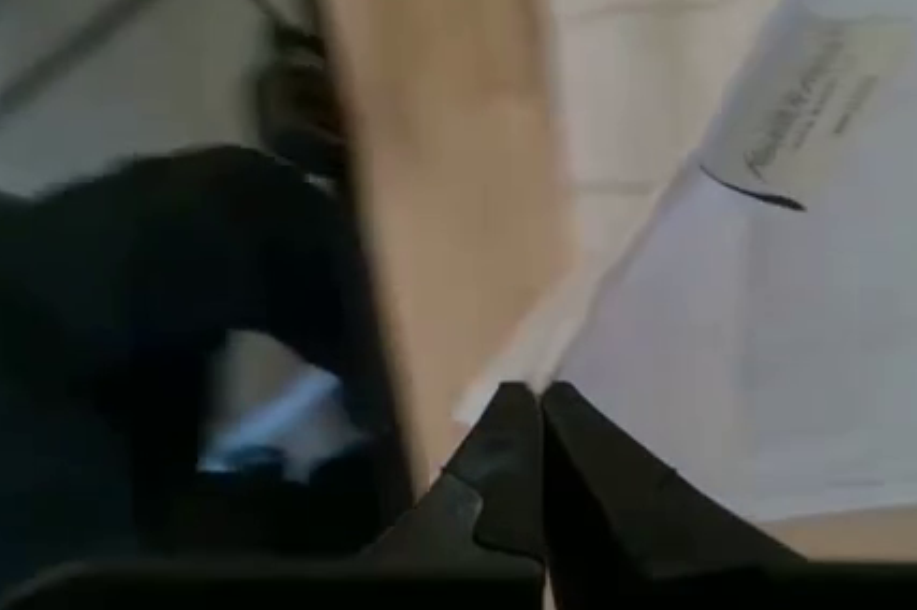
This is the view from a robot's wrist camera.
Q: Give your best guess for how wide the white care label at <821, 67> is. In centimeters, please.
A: 4.5 centimeters
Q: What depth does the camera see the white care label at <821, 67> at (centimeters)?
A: 25.6 centimeters
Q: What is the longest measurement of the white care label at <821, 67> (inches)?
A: 2.9 inches
